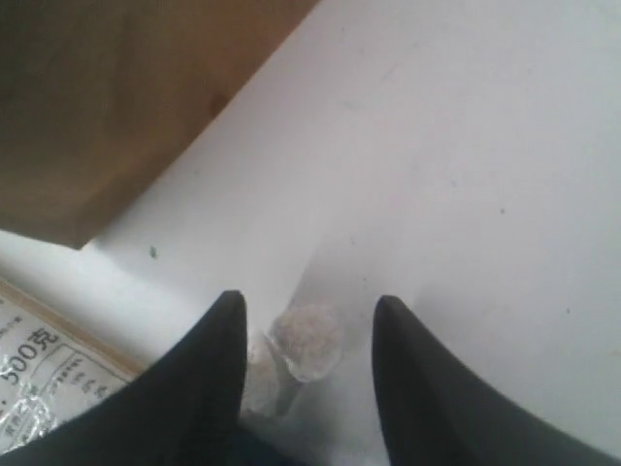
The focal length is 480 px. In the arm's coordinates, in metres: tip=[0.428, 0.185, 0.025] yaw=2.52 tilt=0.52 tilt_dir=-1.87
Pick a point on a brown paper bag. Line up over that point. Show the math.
Brown paper bag: at (113, 83)
Spot straight below the gripper: (315, 331)
Error right in the picture ≈ -0.042 m
Error up in the picture ≈ 0.059 m
Picture right, in the arm's axes = (cos(yaw), sin(yaw)) = (cos(2.52), sin(2.52)) = (-0.813, 0.582)
Picture up, in the arm's axes = (-sin(yaw), cos(yaw)) = (-0.582, -0.813)
Move = error right × picture right + error up × picture up = -0.042 × (-0.813, 0.582) + 0.059 × (-0.582, -0.813) = (0.000, -0.072) m
Goal = tip + move = (0.428, 0.185) + (0.000, -0.072) = (0.428, 0.113) m
Distance to move = √(0.000² + (-0.072)²) = 0.072 m
Lined up already (within 0.02 m)? 0.072 ≥ 0.02, so no
